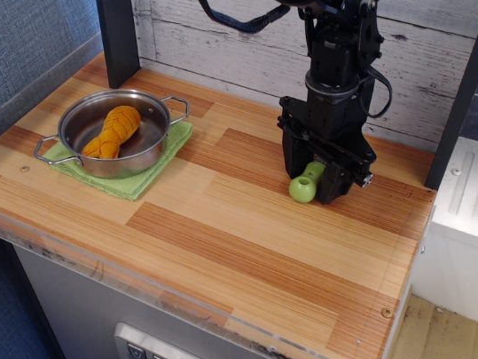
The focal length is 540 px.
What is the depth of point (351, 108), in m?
0.419
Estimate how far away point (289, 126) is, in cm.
45.9
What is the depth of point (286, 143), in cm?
46.4
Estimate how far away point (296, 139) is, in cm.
45.6
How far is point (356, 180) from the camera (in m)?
0.426
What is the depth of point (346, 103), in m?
0.410
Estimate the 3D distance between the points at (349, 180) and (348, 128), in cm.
4.9
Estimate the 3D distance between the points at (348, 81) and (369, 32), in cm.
3.8
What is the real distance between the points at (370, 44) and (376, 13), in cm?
2.3
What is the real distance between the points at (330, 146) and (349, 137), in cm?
2.4
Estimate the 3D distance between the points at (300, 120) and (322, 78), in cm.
5.3
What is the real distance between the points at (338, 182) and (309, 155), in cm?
5.9
